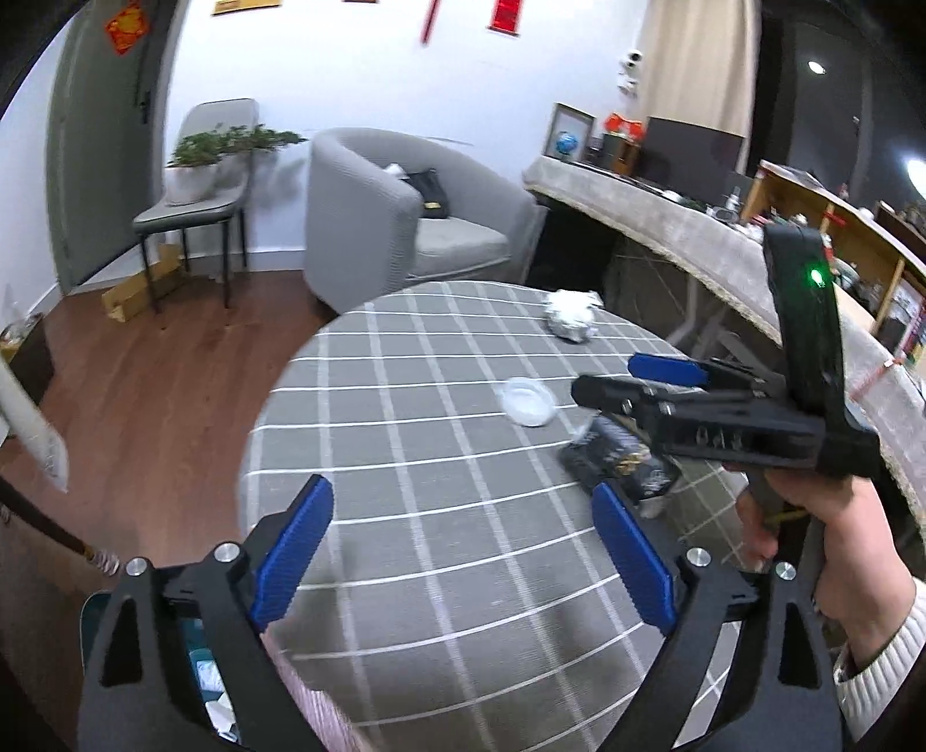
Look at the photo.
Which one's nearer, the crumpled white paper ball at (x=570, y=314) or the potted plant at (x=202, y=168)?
the crumpled white paper ball
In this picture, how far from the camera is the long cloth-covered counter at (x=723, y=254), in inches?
approximately 28.0 in
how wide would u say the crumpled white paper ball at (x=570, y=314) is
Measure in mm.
approximately 53 mm
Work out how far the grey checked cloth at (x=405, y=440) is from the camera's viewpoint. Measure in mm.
approximately 205 mm
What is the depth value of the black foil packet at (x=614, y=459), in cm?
approximately 19.3 cm
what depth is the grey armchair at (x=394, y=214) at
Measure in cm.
approximately 75.6 cm
